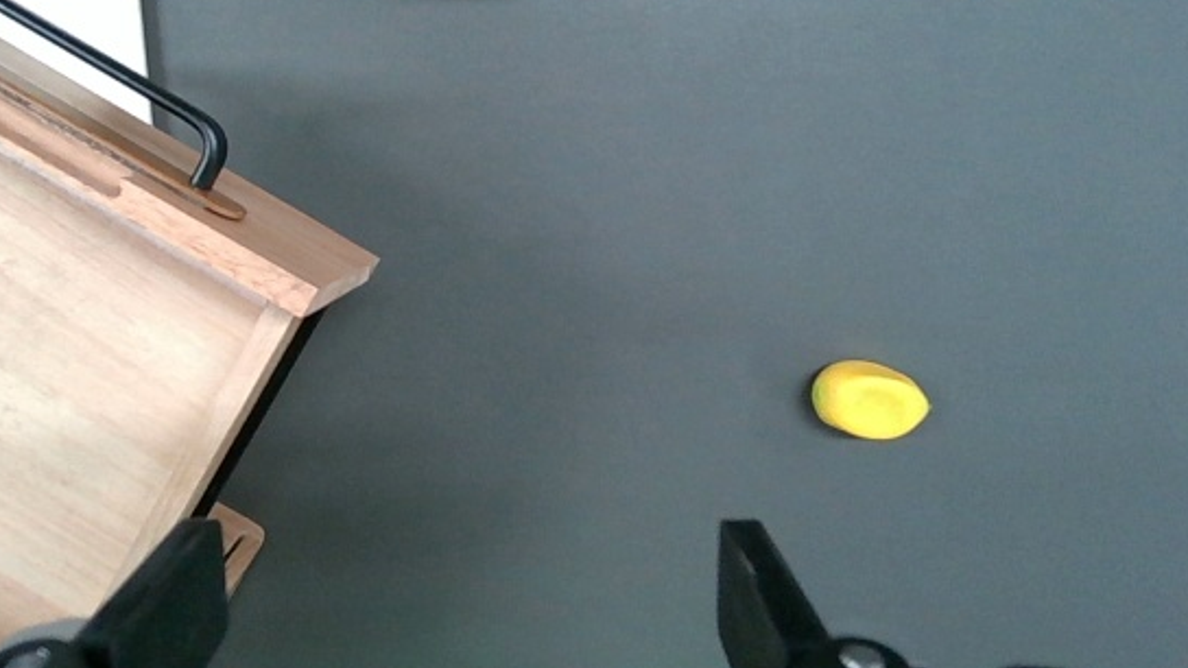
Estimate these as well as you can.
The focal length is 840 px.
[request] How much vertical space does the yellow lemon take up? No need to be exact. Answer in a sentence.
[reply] The yellow lemon stands 62mm high.
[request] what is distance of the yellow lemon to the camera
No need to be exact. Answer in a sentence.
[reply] The photo places the yellow lemon at a depth of 601mm.
